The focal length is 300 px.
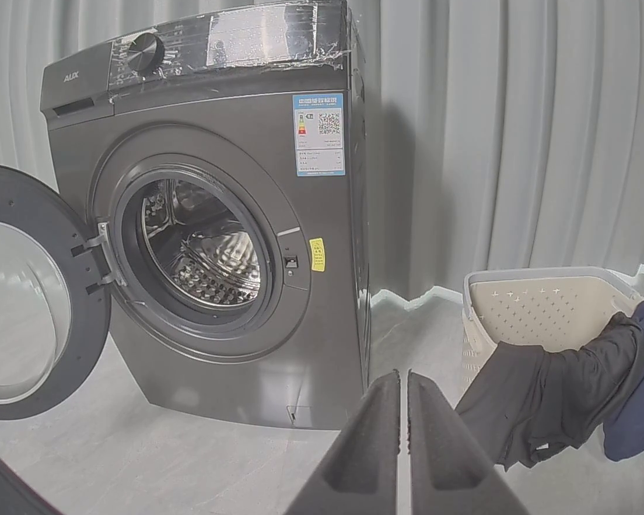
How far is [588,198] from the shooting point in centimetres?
85.7

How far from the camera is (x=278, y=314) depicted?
54.8 centimetres

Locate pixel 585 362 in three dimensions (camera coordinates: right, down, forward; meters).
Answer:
(0.406, 0.189, 0.360)

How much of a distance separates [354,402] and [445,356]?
1.270ft

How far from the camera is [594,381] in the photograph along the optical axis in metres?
0.347

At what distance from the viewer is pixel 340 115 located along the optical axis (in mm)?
371

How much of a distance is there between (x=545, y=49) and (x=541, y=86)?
0.125 m

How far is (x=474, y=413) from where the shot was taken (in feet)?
1.492

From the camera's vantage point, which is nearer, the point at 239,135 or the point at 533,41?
the point at 239,135

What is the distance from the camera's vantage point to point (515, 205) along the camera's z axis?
0.903m

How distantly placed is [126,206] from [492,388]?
0.690 meters

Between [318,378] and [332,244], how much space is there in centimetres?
29.7

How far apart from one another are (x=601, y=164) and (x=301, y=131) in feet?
3.744

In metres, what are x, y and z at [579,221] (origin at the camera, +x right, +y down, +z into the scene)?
(0.982, -0.115, 0.888)

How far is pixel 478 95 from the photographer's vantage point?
2.504 feet

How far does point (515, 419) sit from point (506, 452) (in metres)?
0.097

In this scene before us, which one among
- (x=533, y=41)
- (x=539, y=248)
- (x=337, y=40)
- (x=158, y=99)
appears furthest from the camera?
(x=539, y=248)

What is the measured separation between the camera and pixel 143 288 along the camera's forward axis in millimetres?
595

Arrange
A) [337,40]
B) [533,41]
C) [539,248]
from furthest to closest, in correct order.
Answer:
[539,248] → [533,41] → [337,40]

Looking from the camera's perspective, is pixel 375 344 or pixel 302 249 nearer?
pixel 302 249

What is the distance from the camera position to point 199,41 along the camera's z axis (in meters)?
0.355

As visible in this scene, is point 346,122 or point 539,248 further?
point 539,248

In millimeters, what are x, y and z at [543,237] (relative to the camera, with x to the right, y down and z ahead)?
(840, -56, 953)
